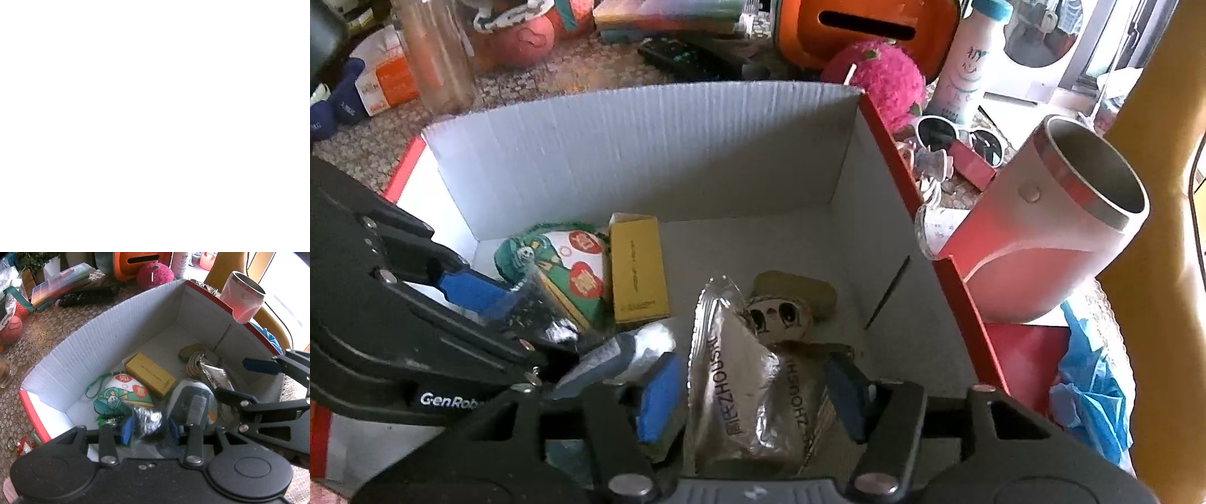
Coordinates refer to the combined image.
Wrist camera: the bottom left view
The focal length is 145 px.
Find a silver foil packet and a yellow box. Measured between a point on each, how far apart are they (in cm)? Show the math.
Silver foil packet: pixel (215, 376), depth ≈ 17.3 cm
Yellow box: pixel (150, 373), depth ≈ 19.9 cm
Difference in the image plane ≈ 8.4 cm
Depth difference = 19.9 - 17.3 = 2.6 cm
Distance = √(difference in the image plane² + depth difference²) = √(8.4² + 2.6²) = 8.8 cm
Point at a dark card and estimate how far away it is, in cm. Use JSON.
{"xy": [193, 403], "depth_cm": 14.6}
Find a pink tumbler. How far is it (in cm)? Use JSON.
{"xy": [244, 296], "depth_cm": 18.8}
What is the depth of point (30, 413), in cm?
9.4
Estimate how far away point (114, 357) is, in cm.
21.3
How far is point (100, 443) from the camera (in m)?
0.073
